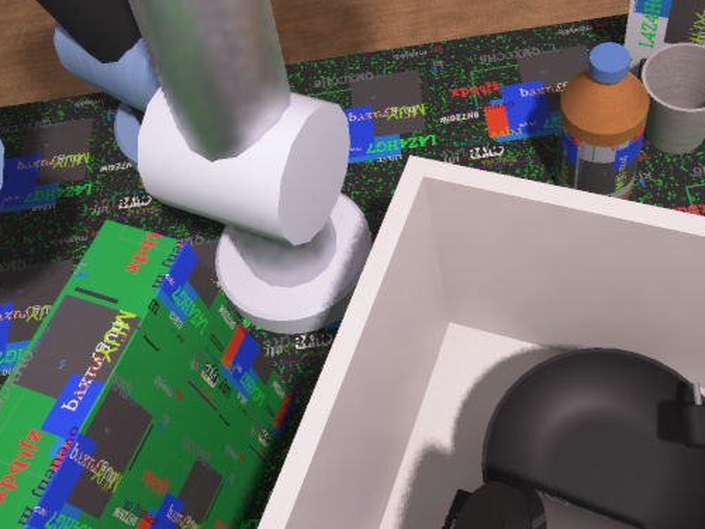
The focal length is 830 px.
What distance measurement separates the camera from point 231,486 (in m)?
0.620

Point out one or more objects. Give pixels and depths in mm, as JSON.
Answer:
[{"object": "bowl", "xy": [612, 445], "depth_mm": 548}, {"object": "cup", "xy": [684, 87], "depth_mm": 748}, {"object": "bottle", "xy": [601, 125], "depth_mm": 635}]

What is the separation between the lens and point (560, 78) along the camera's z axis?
0.814 m

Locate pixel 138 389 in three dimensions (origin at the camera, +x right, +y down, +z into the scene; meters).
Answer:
(-0.117, 0.068, 0.468)

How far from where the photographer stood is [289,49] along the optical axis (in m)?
1.950

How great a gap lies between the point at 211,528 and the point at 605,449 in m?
0.282

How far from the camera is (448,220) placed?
1.820 ft

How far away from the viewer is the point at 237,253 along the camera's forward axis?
738mm

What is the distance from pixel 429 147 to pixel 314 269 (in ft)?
0.615

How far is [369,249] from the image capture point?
2.362 feet

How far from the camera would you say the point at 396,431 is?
2.005ft

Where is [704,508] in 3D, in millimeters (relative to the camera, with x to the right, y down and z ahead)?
(217, 150, 505)

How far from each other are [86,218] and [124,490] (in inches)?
16.13

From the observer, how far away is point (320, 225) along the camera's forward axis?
2.064ft
